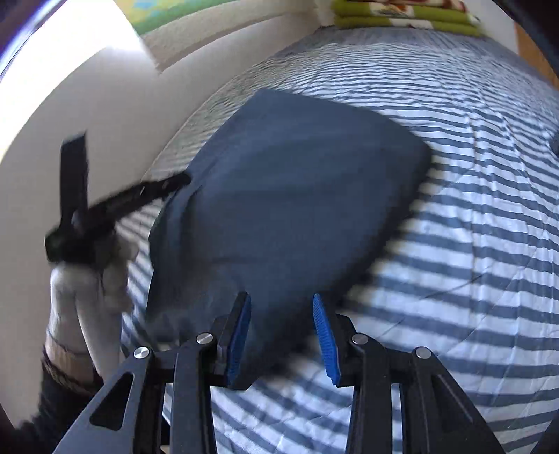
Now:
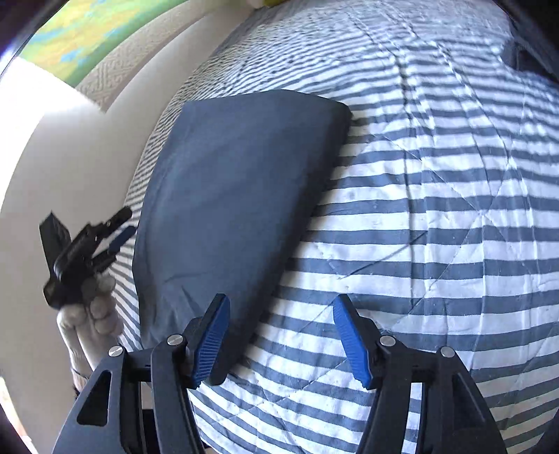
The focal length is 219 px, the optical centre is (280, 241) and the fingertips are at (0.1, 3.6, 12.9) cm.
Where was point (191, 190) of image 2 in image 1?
[255, 175]
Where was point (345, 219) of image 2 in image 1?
[421, 249]
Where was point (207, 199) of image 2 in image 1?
[277, 189]
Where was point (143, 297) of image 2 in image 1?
[167, 269]
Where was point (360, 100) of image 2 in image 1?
[438, 146]
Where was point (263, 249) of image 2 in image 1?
[339, 257]
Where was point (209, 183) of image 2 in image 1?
[280, 175]
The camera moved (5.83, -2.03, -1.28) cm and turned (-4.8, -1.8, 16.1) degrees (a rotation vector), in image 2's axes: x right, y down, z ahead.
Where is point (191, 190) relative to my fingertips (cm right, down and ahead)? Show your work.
Match in image 1: (255, 175)
Lens distortion: too large to triangulate
Depth by eye ≈ 20.9 cm
Right of the camera ≈ -9.3 cm
Down from the camera ≈ -5.2 cm
From the fingertips = (right, down, depth) - fingertips = (-9.3, -5.2, 20.9) - (0.1, 3.6, 12.9) = (-9.4, -8.8, 8.0) cm
Would the fingertips close on that exact spot? no
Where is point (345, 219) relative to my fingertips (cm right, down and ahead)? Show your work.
Match in image 1: (421, 249)
Lens distortion: too large to triangulate
Depth by eye ≈ 14.4 cm
Right of the camera = (x - centre x) · depth / focal length = (345 - 280) · 14.4 / 219 = 4.3 cm
Down from the camera = (y - centre y) · depth / focal length = (219 - 241) · 14.4 / 219 = -1.4 cm
From the fingertips = (right, down, depth) - fingertips = (4.3, -1.4, 14.4) - (0.1, 3.6, 12.9) = (4.2, -5.0, 1.5) cm
Would the fingertips close on that exact spot? no
